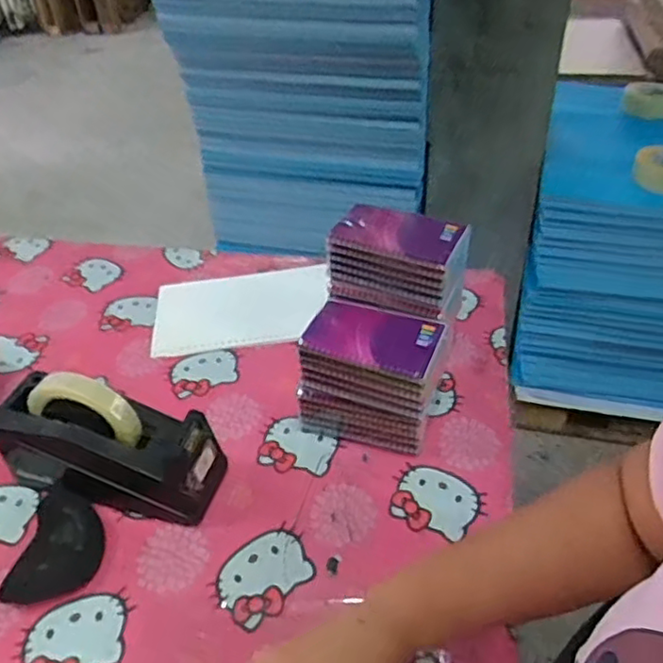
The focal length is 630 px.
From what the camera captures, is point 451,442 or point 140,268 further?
point 140,268

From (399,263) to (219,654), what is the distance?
38.4 cm

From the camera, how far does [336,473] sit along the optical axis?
2.107 feet

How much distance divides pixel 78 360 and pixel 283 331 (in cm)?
25.3

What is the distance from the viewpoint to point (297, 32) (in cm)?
131.5

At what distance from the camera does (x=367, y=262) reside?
658 millimetres

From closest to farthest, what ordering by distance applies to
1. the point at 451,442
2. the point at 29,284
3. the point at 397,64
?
1. the point at 451,442
2. the point at 29,284
3. the point at 397,64

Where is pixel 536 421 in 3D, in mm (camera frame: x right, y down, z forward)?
(543, 237, 1678)

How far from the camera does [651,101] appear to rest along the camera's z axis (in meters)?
1.653

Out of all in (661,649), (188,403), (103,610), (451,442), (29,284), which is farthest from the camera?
(29,284)

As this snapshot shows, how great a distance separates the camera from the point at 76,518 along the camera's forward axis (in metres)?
0.589

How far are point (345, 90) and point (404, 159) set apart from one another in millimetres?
217

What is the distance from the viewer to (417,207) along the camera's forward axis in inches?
63.49

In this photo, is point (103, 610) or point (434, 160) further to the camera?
point (434, 160)

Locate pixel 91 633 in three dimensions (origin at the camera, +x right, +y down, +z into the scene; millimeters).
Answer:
(-198, 249, 534)

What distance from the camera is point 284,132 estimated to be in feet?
4.954

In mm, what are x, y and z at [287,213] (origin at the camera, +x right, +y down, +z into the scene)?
(-117, -311, 1666)

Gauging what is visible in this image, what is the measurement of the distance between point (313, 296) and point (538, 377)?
3.199 feet

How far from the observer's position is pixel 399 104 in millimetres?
1394

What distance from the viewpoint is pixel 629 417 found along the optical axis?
5.319 ft

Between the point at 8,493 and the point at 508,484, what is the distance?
494 mm

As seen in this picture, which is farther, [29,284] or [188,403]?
[29,284]

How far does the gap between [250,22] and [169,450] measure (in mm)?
1075
